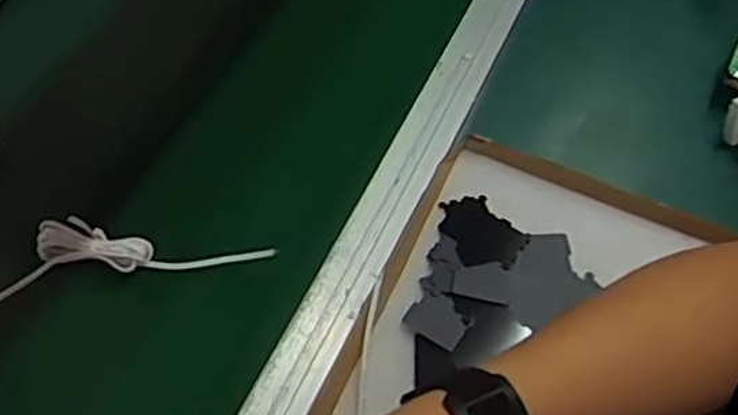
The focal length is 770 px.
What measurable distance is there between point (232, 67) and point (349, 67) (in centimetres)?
11.0

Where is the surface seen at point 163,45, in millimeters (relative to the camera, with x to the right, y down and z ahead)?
(-189, -149, 697)

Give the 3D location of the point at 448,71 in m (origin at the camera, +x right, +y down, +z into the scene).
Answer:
(0.064, -0.109, 0.620)

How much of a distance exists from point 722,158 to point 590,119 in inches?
3.99

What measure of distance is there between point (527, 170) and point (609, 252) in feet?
0.257

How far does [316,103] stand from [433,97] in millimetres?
154

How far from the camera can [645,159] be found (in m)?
0.588

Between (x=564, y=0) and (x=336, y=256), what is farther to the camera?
(x=564, y=0)

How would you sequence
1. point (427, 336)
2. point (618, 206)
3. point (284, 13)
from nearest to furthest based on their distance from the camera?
point (427, 336), point (618, 206), point (284, 13)

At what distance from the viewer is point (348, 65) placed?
711 mm

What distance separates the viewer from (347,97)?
729 mm

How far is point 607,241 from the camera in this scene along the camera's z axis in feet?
1.722

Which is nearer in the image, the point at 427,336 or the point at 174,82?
the point at 427,336

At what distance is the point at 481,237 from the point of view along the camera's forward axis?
51.1cm

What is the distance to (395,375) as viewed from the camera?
0.451 m

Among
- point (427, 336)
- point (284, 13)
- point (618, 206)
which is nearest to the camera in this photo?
point (427, 336)

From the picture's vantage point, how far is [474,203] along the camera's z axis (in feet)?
1.724

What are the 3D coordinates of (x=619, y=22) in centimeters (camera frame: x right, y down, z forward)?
(22.2, -16.4, 69.1)

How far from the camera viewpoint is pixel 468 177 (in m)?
0.536

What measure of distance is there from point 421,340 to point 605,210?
0.168m

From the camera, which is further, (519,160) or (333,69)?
(333,69)

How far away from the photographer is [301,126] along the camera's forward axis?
72.9 cm
